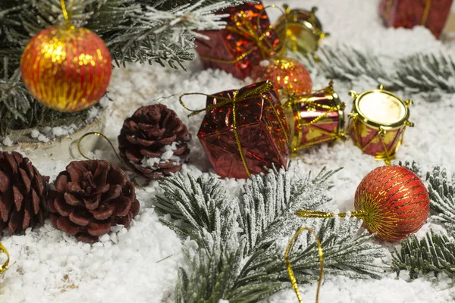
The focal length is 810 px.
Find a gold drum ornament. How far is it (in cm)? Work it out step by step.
Position in the image: (378, 122)
Edges: (375, 89), (386, 163)
Size in the image = sqrt((386 - 375)^2 + (163 - 89)^2) = 75 px
Real size ≈ 3.2 cm
Distance from the camera = focal length * real size / size in the image = 810 * 3.2 / 75 = 34.6 cm
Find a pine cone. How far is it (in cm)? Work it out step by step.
Position in the image: (92, 199)
Edges: (49, 210), (133, 189)
Size in the image = sqrt((133 - 49)^2 + (210 - 189)^2) = 87 px
Real size ≈ 3.1 cm
Distance from the camera = focal length * real size / size in the image = 810 * 3.1 / 87 = 28.9 cm
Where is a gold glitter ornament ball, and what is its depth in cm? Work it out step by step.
Position in the image: (67, 68)
Edges: (22, 56), (109, 79)
Size in the image = sqrt((109 - 22)^2 + (79 - 56)^2) = 90 px
Real size ≈ 2.9 cm
Distance from the camera = focal length * real size / size in the image = 810 * 2.9 / 90 = 26.1 cm
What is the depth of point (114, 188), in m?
0.294
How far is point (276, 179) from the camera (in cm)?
32.0
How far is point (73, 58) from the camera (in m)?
0.256
